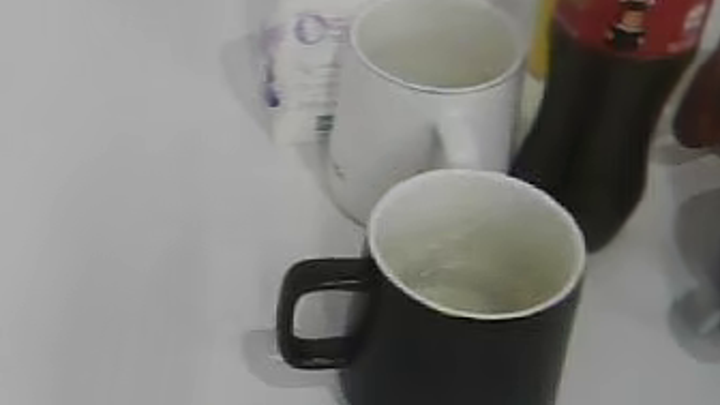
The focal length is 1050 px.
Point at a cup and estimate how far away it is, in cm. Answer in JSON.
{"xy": [468, 275], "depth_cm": 44.2}
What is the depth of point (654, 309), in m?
0.480
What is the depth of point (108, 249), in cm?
49.9
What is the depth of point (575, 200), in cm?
47.9
